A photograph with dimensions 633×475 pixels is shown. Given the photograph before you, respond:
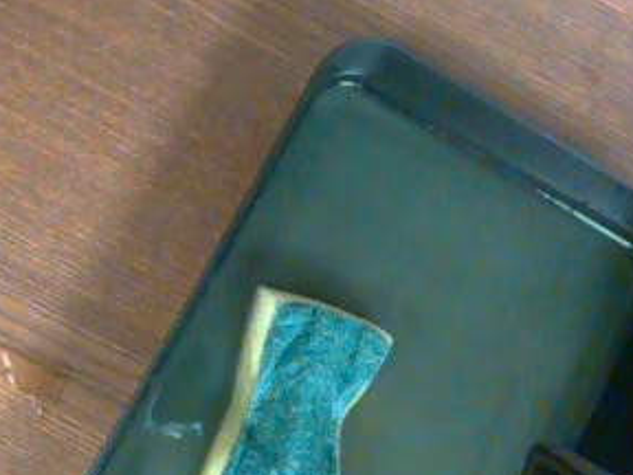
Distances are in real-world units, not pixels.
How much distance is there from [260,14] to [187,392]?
0.558 feet

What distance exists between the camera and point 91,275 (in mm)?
292

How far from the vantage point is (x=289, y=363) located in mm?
282

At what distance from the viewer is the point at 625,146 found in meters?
0.363

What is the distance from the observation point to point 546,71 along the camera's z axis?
0.357 metres

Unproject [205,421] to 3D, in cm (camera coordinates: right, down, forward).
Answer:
(-4.7, 7.7, 29.5)

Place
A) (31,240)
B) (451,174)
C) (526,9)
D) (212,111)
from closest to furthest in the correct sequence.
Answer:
(31,240), (212,111), (451,174), (526,9)

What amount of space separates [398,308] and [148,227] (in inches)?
4.48

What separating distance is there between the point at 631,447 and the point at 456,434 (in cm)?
6.6

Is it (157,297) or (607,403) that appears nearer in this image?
(157,297)

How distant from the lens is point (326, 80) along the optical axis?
0.310m

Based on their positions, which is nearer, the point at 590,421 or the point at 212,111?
the point at 212,111

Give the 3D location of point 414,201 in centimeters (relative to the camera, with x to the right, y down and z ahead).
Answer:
(4.1, -1.6, 32.9)

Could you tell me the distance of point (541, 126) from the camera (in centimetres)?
35.3

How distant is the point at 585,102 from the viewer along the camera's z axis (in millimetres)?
360

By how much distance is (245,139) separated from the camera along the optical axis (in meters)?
0.315

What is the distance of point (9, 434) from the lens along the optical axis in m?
0.277

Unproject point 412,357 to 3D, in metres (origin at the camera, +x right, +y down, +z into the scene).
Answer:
(0.039, 0.052, 0.322)

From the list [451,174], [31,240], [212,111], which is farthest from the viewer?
[451,174]

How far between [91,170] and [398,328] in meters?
0.149

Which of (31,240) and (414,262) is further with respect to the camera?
(414,262)

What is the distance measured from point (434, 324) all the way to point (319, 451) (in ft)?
0.261

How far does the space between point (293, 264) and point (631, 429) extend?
15.1cm
